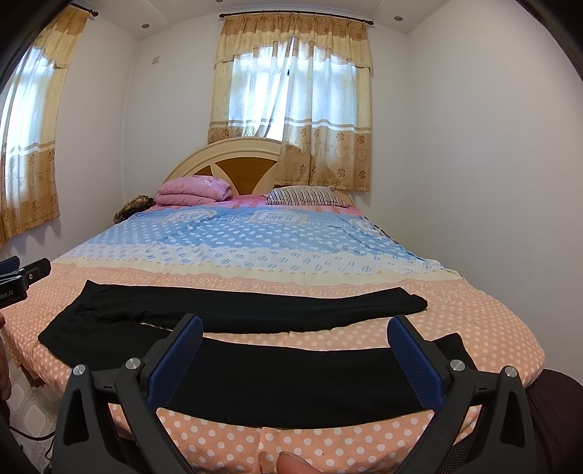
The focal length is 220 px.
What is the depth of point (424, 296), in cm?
45.0
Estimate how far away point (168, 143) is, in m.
1.787
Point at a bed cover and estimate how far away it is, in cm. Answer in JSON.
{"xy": [241, 244], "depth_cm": 82.3}
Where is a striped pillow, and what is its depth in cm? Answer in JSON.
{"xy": [288, 194], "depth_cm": 165.3}
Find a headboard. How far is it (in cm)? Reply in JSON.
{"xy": [246, 162], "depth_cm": 185.4}
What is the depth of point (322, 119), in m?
1.705
